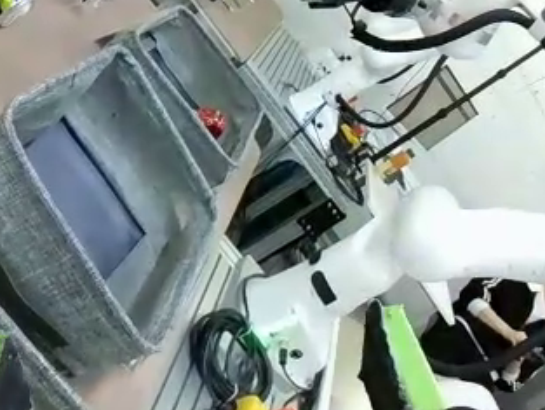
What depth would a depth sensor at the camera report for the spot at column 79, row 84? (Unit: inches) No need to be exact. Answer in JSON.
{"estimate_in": 22}
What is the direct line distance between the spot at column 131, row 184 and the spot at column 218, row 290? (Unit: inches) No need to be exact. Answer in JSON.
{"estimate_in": 16}
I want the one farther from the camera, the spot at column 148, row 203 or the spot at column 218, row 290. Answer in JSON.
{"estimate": "spot at column 218, row 290"}
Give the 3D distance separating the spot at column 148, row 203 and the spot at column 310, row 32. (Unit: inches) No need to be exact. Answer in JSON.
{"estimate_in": 101}
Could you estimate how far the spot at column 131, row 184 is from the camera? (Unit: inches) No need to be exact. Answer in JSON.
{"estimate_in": 27}
